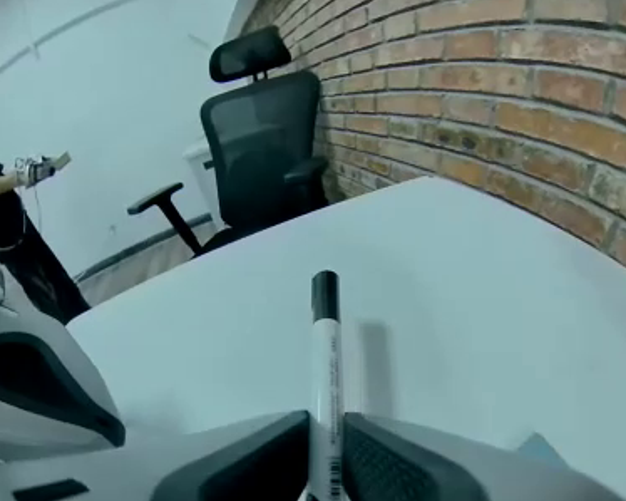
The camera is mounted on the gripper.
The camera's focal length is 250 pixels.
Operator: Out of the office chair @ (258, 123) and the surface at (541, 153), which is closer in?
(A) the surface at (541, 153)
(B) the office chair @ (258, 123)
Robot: (A)
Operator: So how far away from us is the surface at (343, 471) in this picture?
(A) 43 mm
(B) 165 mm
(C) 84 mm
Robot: (C)
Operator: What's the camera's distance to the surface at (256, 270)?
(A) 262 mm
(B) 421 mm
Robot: (A)
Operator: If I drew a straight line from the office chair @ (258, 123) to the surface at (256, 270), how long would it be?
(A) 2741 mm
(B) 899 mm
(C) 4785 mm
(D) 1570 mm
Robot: (B)
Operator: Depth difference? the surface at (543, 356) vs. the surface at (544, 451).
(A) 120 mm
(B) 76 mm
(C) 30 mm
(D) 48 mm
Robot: (D)
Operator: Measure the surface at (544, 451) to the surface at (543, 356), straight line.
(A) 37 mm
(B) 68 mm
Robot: (B)
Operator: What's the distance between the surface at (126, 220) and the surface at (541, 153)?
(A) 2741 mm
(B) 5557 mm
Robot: (A)
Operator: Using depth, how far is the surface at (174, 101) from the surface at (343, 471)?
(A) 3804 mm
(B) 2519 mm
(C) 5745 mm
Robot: (B)
